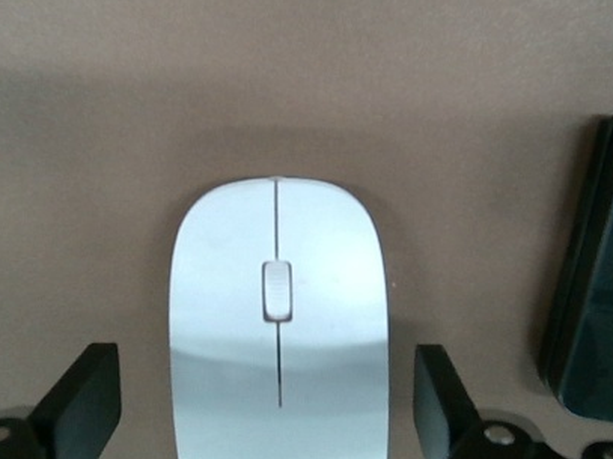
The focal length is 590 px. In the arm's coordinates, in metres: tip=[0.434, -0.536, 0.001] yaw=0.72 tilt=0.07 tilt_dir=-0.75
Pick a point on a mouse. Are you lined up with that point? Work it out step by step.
Mouse: at (279, 351)
Going straight down, the gripper lands at: (266, 389)
Offset right in the picture: about 0.004 m
Offset up in the picture: about 0.019 m
Picture right, in the arm's axes = (cos(yaw), sin(yaw)) = (cos(0.72), sin(0.72)) = (0.752, 0.659)
Picture up, in the arm's axes = (-sin(yaw), cos(yaw)) = (-0.659, 0.752)
Move = offset right * picture right + offset up * picture up = 0.004 * (0.752, 0.659) + 0.019 * (-0.659, 0.752) = (-0.010, 0.017) m
Target = tip + move = (0.434, -0.536) + (-0.010, 0.017) = (0.424, -0.519) m
Distance to move = sqrt((-0.010)^2 + 0.017^2) = 0.01972 m
Lined up (within 0.02 m)? 0.01972 < 0.02, so yes
